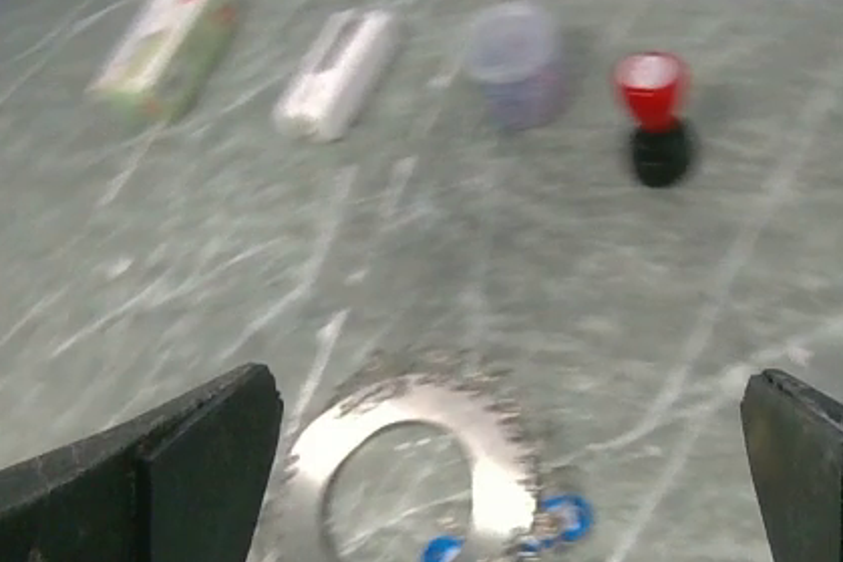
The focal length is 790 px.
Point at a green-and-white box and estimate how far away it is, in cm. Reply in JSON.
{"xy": [155, 71], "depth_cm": 57.3}
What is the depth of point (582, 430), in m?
0.401
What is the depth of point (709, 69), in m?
0.501
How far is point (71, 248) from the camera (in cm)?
55.1
